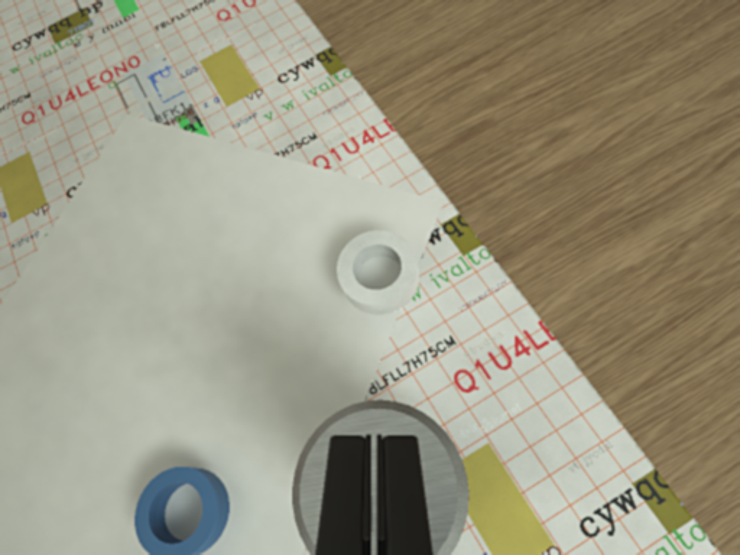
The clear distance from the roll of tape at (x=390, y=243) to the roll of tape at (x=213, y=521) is 5.3 in.
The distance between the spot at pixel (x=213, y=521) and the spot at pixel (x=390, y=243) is 7.6 in.
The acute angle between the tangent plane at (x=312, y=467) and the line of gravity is 89°.
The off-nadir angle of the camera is 24°.
